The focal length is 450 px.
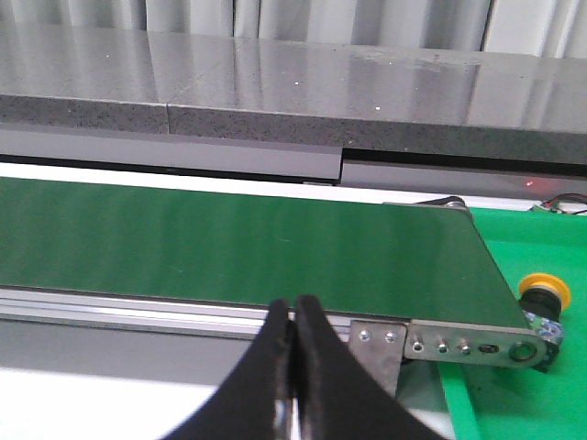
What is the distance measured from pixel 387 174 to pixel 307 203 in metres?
0.233

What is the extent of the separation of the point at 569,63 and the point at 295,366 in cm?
110.2

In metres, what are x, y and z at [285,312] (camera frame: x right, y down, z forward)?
(-0.003, 0.024, 0.104)

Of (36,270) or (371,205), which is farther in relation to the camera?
(371,205)

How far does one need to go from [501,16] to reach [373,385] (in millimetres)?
1112

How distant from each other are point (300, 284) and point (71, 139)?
0.470 m

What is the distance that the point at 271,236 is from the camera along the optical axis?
0.358 metres

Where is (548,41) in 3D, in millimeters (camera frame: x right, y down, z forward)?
(565, -380, 1020)

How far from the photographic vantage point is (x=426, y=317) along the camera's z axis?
0.279 m

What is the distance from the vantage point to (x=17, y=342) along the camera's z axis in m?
0.347

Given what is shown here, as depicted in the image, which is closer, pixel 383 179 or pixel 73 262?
pixel 73 262

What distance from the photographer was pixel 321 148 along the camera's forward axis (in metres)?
0.593

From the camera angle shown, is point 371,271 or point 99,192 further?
point 99,192

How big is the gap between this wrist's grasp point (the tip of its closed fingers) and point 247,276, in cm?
19.8

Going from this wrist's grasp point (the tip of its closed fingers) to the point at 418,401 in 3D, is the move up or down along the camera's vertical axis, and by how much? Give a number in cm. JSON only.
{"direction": "down", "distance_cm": 9.9}

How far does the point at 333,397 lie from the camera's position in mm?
71

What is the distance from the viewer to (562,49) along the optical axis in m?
1.020

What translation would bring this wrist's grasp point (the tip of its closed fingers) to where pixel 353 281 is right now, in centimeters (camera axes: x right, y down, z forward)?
(3.8, 1.7, 19.1)

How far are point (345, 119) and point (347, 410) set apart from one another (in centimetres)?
52.1

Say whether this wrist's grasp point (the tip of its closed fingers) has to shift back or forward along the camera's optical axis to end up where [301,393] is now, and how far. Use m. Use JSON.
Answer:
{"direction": "back", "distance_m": 0.025}

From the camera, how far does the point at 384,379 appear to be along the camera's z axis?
29.3 cm

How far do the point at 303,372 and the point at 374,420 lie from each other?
0.026 meters

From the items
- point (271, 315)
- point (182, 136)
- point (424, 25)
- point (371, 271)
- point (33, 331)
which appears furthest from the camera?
point (424, 25)

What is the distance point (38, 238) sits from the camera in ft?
1.137

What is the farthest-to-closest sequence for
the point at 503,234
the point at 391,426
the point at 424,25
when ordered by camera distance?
the point at 424,25
the point at 503,234
the point at 391,426

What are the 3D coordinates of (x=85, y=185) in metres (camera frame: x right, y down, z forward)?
(-0.200, -0.023, 0.428)

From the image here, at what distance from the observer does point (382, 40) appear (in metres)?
1.077
